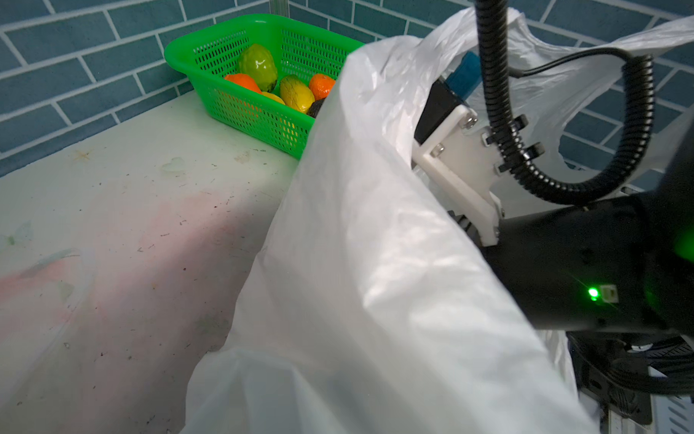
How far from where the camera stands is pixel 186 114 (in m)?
0.472

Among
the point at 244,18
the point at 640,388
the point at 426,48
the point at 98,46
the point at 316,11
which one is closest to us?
the point at 426,48

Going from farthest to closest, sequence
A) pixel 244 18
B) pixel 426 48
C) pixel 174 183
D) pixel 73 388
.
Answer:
pixel 244 18 → pixel 174 183 → pixel 73 388 → pixel 426 48

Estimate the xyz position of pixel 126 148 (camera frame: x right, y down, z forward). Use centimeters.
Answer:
(-34.4, -9.8, 40.1)

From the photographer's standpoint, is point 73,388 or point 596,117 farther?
point 596,117

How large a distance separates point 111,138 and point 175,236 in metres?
0.233

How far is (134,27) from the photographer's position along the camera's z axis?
0.445 metres

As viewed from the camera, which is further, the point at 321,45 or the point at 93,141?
the point at 321,45

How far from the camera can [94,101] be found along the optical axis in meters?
0.432

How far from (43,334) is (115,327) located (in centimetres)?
6.3

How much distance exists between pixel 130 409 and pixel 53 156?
37.8 centimetres

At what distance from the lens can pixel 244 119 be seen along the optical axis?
42.0 centimetres

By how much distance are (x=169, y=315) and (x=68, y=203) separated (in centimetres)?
21.9

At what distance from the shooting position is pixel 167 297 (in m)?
0.272

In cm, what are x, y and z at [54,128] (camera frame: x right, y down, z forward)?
(-45.5, -12.9, 40.1)

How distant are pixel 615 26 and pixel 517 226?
0.479m

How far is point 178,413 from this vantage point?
212 millimetres

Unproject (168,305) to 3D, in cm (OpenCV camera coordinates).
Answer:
(-19.4, 9.0, 26.7)

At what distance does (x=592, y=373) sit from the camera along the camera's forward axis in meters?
0.264

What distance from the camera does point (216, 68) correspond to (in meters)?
0.480

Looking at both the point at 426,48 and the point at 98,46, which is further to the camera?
the point at 98,46

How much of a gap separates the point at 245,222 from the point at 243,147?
15.1cm

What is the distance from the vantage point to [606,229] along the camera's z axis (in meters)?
0.099
